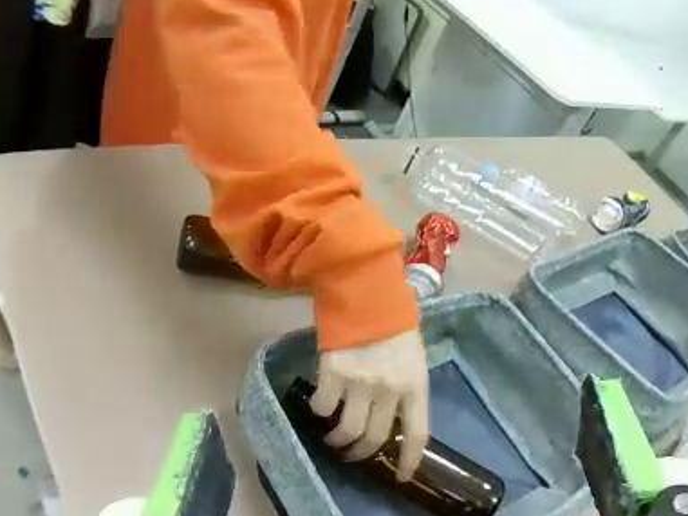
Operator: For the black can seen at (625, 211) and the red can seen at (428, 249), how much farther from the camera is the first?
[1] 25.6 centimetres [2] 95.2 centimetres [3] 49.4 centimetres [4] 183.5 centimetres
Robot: [1] 25.6 centimetres
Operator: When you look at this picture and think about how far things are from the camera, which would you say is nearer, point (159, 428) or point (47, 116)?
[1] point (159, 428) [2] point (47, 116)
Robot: [1] point (159, 428)
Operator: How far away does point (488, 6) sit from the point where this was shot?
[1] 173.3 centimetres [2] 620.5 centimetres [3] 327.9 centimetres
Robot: [1] 173.3 centimetres
